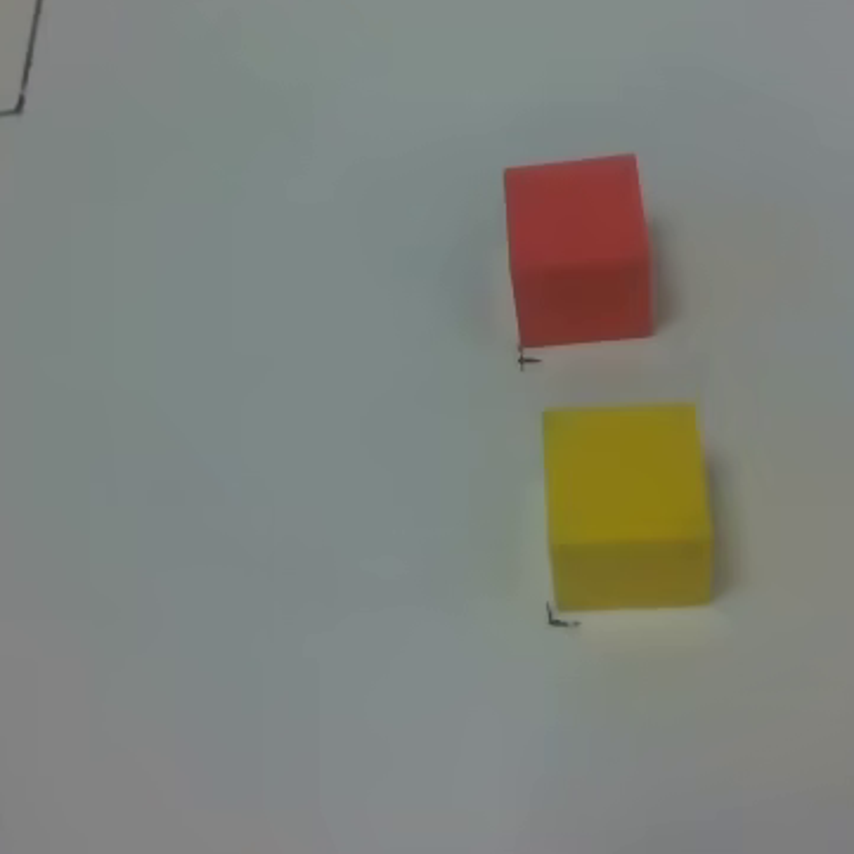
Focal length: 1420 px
Q: For a grab at the centre of this view, which way should the robot correct to get the red block at column 578, row 240, right or left?
A: right
Q: Should the camera swing right or left to bring the yellow cube at column 625, row 488 toward the centre of the view?
A: right
Q: Coming at the yellow cube at column 625, row 488 from the side opposite the gripper: is that from the left or right in the image?
A: right
